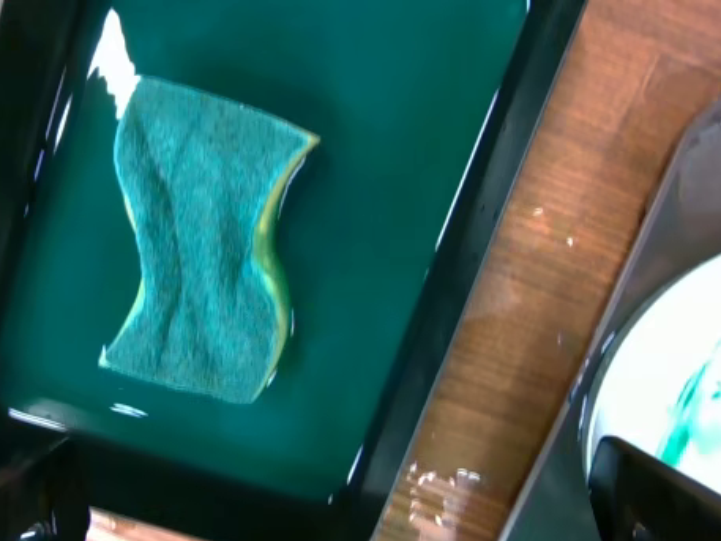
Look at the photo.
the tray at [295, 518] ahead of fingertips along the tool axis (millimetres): 92
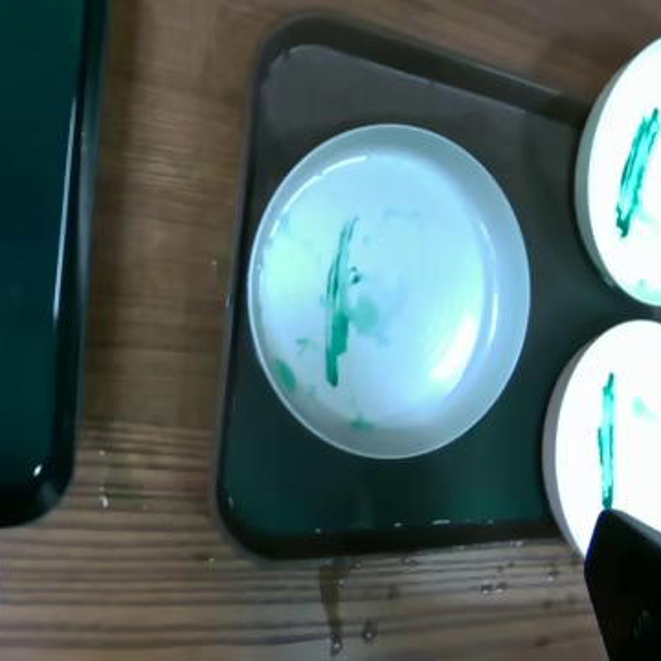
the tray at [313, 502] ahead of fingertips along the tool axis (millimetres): 191
